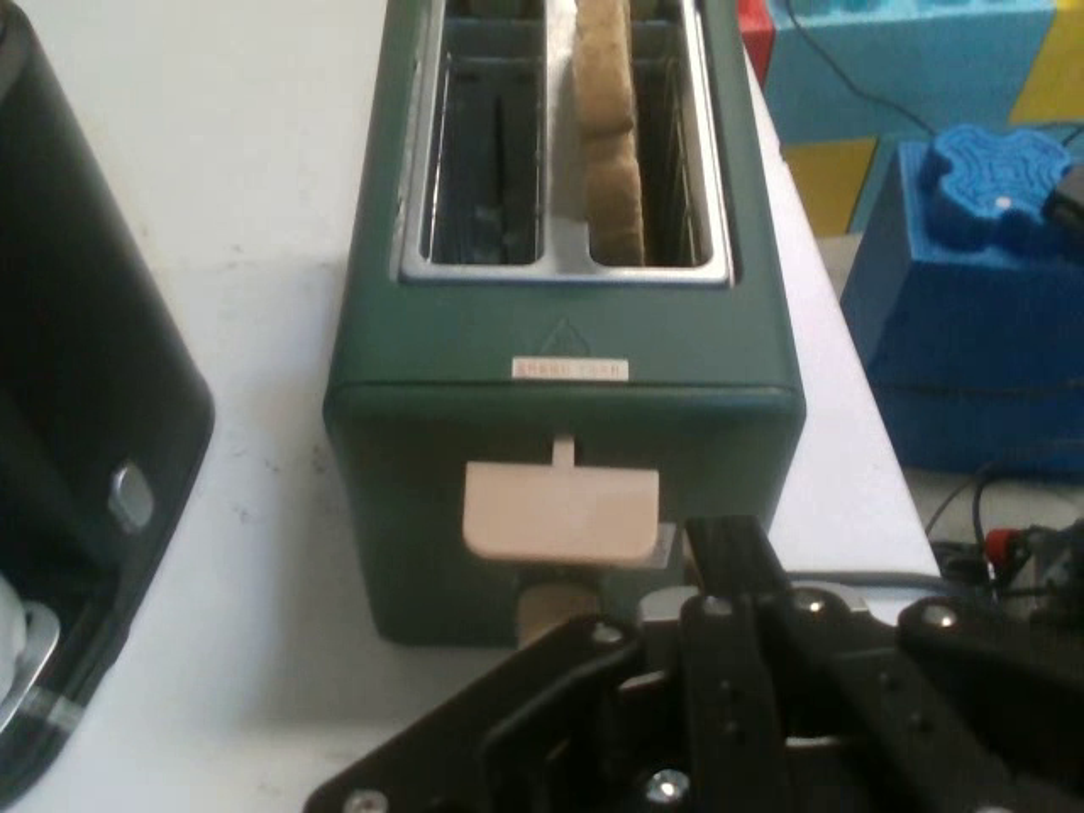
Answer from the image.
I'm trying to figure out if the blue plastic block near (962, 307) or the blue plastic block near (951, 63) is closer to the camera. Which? The blue plastic block near (962, 307)
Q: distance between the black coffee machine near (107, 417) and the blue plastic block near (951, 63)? 39.6 in
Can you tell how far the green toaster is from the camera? 10.3 in
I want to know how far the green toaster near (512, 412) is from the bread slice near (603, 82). 3.6 in
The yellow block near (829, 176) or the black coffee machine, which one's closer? The black coffee machine
